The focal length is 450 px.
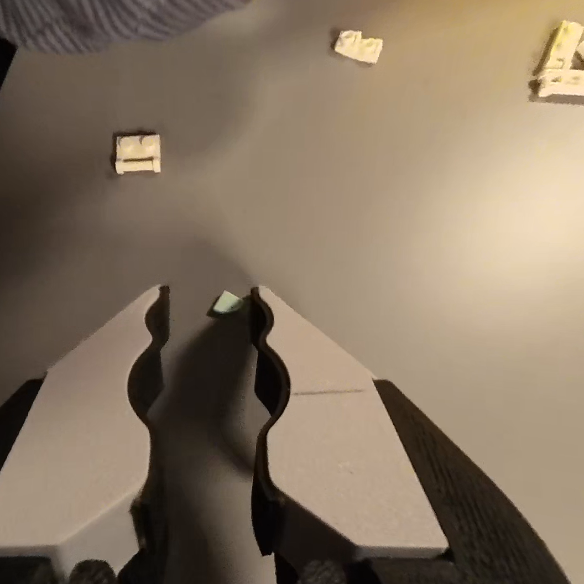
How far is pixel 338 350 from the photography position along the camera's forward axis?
106 millimetres

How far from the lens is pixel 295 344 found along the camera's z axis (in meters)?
0.107

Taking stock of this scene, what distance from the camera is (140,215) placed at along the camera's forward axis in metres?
0.158

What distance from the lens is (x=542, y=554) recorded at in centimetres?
6.7

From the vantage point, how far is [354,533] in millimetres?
65

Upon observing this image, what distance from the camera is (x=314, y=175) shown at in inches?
6.82

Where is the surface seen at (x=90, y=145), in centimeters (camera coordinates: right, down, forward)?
(-7.7, -5.5, 16.3)

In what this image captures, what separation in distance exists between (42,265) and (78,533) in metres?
0.116

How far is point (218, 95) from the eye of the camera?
177mm

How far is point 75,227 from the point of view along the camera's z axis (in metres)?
0.153

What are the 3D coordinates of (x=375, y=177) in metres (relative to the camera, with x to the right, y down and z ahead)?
(0.028, -0.041, 0.177)

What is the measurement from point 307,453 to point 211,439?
7.3 cm

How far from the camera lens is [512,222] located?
17.9 cm

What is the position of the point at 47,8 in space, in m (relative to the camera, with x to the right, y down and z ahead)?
(-0.079, -0.089, 0.138)
